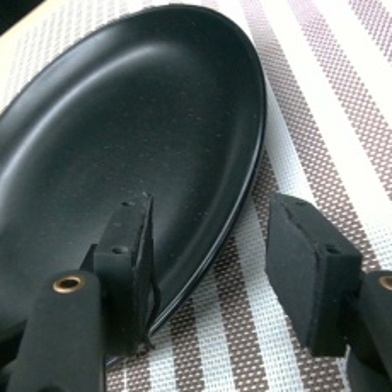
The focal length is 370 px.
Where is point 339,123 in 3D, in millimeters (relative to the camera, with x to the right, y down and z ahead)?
(57, -29, 151)

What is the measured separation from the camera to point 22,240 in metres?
0.212

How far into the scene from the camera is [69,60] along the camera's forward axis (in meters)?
0.247

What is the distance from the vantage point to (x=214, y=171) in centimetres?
16.0

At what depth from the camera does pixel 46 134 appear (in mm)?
248

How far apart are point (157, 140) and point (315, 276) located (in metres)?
0.135

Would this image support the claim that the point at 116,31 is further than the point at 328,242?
Yes

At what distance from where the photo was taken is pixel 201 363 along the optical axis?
0.134m

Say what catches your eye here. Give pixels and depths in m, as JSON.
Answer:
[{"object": "plate", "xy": [99, 138], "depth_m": 0.220}]

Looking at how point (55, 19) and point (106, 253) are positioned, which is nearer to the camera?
point (106, 253)

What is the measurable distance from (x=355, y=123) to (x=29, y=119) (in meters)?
0.209

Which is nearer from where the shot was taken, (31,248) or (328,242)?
(328,242)

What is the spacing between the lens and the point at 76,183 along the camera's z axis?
0.214m

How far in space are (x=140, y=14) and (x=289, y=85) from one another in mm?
109

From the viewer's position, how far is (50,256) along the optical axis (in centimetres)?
19.7

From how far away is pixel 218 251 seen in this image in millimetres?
101

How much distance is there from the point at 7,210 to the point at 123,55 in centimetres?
12.3

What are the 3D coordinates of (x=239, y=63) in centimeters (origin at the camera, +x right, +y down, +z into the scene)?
(1.9, -5.7, 16.1)
